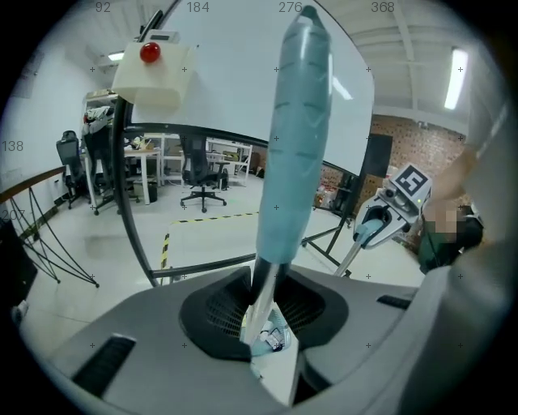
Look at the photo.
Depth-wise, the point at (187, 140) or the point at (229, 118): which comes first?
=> The point at (229, 118)
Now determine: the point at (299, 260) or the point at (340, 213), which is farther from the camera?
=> The point at (340, 213)
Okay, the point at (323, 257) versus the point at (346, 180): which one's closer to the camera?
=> The point at (323, 257)
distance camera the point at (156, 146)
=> 1.90 meters
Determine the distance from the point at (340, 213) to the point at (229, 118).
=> 2.64 meters
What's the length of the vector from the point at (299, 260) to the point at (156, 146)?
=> 3.12 meters
